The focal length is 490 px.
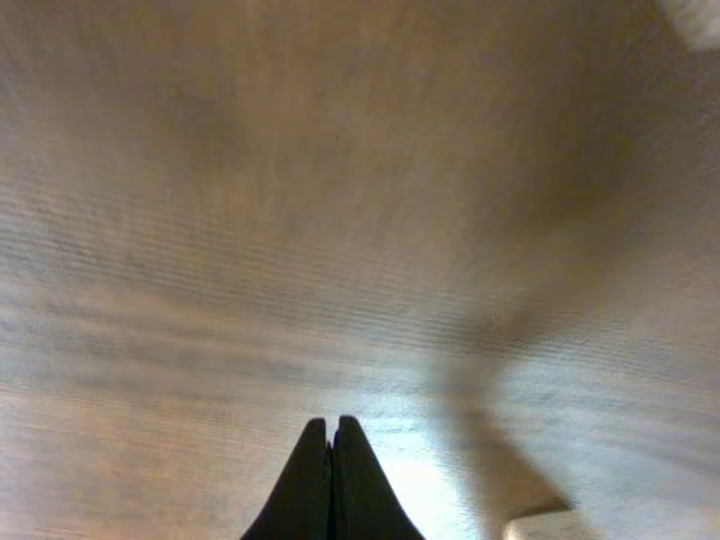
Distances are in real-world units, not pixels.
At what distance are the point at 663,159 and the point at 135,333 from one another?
153mm

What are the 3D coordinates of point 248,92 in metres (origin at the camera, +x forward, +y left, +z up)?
(0.112, 0.026, 0.041)

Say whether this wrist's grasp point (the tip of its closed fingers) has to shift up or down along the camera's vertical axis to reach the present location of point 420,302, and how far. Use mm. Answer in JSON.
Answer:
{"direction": "up", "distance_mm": 25}

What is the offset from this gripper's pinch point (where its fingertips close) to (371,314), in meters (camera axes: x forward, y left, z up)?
(0.043, -0.009, 0.021)

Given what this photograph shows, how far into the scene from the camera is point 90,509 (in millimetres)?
143

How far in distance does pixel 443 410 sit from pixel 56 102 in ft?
0.441

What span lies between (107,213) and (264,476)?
0.302 ft

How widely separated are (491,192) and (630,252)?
0.166 ft

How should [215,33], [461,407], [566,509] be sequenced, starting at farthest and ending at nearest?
1. [566,509]
2. [461,407]
3. [215,33]

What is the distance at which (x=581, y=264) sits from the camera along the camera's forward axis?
14.6cm

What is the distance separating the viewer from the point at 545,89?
0.412 ft

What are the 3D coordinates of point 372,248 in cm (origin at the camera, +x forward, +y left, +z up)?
(13.1, -0.3, 0.6)

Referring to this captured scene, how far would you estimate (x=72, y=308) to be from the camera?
0.397 feet

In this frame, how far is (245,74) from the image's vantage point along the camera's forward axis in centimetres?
11.0

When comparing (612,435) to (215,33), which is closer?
(215,33)

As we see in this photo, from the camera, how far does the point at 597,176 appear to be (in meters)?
0.137

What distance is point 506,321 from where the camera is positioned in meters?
0.148

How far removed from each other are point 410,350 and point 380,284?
24 millimetres

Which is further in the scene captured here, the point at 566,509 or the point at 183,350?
the point at 566,509

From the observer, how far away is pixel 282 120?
0.379ft

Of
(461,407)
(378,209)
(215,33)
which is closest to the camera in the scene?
(215,33)

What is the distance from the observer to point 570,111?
129mm

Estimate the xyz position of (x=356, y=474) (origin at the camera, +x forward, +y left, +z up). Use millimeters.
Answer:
(71, 1, -30)

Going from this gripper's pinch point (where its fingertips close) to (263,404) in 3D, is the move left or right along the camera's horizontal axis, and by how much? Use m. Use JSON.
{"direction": "left", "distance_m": 0.023}

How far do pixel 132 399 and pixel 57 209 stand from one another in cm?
5.6

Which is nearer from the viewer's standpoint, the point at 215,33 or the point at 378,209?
the point at 215,33

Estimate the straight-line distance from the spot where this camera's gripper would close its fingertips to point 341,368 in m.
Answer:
0.048
